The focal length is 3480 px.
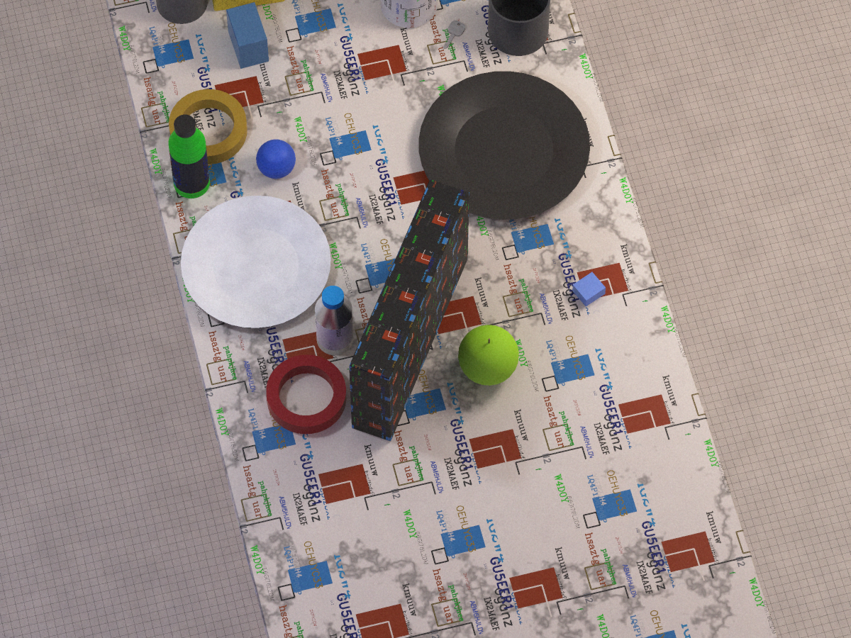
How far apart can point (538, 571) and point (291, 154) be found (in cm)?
70.9

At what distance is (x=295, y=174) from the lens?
16.223ft

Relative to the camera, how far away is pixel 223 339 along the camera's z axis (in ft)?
15.828

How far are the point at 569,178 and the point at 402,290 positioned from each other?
40.1 cm

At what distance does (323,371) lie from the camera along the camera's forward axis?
15.673 feet

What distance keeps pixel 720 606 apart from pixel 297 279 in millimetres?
754

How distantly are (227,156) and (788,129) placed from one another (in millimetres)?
1190

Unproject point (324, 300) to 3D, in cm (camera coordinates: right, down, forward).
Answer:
(-13.7, -2.5, 470.5)

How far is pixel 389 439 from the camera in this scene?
474.9cm

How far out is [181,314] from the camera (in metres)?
5.586

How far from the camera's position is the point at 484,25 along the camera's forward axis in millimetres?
5058

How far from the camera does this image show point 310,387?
188.62 inches

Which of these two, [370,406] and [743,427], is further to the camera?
[743,427]

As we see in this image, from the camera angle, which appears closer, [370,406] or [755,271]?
[370,406]

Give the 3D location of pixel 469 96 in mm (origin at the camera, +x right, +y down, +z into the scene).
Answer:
(63, -320, 4990)

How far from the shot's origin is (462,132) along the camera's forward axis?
497.1 cm

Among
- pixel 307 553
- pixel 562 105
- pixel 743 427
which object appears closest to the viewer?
pixel 307 553
